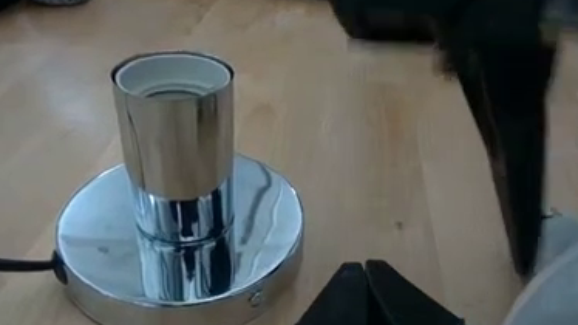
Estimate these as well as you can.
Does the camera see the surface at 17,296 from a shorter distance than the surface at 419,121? Yes.
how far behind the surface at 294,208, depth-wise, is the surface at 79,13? About 23.1 centimetres further away.
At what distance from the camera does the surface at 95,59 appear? About 36.9 centimetres.
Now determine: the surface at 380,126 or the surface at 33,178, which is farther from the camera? It would be the surface at 380,126.
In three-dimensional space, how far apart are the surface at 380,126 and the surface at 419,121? Best guess: 2.8 centimetres.
